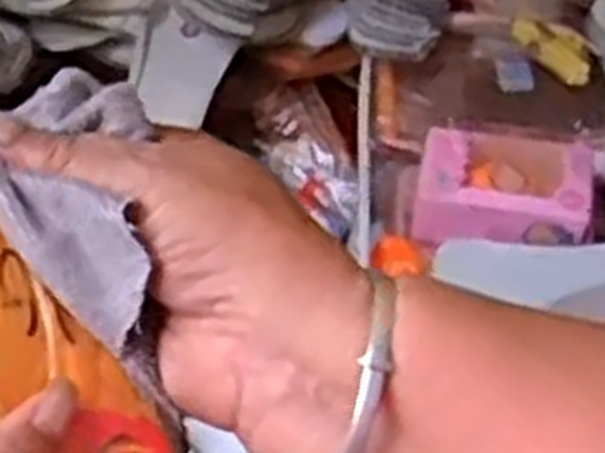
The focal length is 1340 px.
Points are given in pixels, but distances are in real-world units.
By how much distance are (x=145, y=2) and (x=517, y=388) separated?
2.223 feet

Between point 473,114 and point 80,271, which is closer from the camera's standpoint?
point 80,271

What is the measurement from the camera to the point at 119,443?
0.369 m

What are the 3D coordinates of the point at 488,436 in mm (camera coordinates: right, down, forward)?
(48, 55, 348)

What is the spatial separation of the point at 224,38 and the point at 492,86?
18.8 cm

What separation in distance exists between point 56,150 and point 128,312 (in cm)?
5.0

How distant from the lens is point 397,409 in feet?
1.150

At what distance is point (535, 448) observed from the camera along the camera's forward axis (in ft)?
1.137

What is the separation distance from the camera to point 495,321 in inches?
14.41

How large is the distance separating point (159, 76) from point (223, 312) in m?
0.596

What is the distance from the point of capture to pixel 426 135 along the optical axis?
92.1 cm

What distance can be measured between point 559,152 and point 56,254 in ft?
1.917

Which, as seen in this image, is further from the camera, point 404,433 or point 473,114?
point 473,114

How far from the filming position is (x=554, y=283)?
84.0 cm

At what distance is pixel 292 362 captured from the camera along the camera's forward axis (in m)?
0.354

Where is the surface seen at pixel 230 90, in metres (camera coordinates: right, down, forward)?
(-0.054, -0.100, 0.998)

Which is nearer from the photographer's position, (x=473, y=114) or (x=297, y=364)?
(x=297, y=364)

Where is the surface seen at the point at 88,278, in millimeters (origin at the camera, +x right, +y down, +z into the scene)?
(-59, 14, 366)

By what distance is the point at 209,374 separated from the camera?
0.366 m

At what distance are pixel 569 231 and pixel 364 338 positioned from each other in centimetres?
53.8

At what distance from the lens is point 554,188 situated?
0.881m
